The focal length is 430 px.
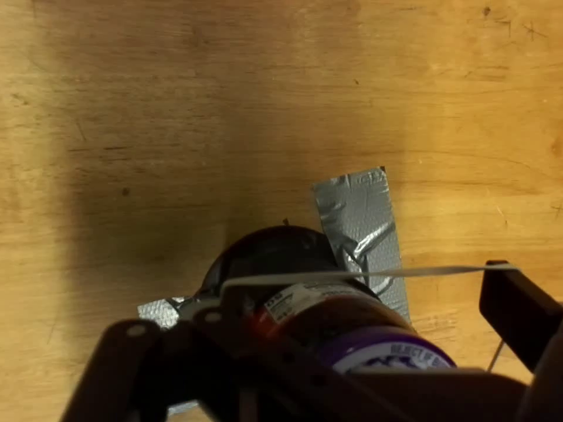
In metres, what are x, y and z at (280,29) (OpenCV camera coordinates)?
(0.000, -0.101, 0.239)

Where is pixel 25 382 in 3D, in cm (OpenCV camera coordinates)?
(-13.9, 9.3, 23.5)

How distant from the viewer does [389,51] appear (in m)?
0.254

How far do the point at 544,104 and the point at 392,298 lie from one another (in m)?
0.162

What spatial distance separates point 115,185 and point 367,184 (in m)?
0.145

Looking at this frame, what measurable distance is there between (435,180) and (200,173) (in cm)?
14.6

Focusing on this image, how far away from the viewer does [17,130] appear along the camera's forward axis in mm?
219

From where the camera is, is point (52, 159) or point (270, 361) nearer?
point (270, 361)

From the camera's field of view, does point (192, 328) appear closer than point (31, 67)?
Yes

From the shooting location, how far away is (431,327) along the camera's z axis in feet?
0.936

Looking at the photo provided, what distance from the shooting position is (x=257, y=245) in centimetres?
24.2

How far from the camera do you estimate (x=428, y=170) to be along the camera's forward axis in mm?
270

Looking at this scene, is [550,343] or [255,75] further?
[255,75]

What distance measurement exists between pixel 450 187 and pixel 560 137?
0.088m

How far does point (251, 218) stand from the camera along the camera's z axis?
250mm

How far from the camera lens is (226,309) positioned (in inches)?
4.73

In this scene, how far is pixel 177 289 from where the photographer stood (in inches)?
9.72

